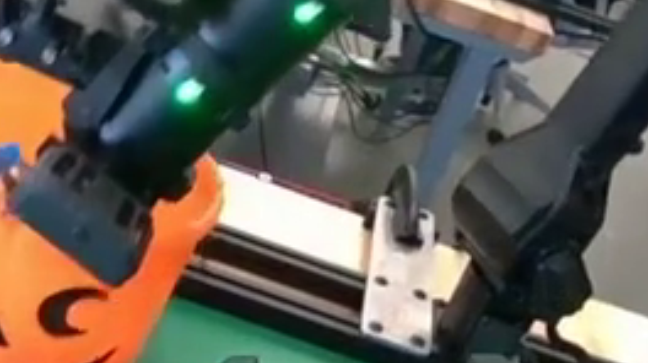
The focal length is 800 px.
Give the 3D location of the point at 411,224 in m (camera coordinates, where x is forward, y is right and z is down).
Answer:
(0.650, 0.070, 0.036)

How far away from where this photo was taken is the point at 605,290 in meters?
2.43

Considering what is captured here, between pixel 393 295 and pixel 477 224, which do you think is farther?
pixel 393 295

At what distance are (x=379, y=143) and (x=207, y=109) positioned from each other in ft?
7.44

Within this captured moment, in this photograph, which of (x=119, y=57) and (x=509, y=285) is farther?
(x=509, y=285)

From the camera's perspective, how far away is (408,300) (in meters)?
0.57

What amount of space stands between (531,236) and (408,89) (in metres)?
2.23

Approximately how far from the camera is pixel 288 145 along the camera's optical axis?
2.36 meters

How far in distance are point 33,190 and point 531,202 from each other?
11.55 inches

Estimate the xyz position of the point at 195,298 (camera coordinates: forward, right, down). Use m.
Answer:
(0.531, -0.087, 0.079)

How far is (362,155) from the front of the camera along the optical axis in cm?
248.0

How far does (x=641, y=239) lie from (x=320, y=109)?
3.992ft

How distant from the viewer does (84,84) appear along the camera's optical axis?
336mm

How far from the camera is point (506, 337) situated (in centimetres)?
52.1

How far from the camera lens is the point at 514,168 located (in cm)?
49.1

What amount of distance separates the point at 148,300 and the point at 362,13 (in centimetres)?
16.5

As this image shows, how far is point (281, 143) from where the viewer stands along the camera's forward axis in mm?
2367

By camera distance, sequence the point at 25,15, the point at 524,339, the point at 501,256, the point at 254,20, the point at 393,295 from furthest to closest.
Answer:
1. the point at 393,295
2. the point at 524,339
3. the point at 501,256
4. the point at 25,15
5. the point at 254,20

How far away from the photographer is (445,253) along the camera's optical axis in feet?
2.10

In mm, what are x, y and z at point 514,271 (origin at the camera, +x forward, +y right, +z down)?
(485, 115, 55)

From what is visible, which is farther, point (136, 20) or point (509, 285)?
point (509, 285)

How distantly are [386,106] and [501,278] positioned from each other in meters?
2.25

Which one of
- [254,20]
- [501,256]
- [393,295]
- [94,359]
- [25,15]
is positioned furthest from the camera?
[393,295]
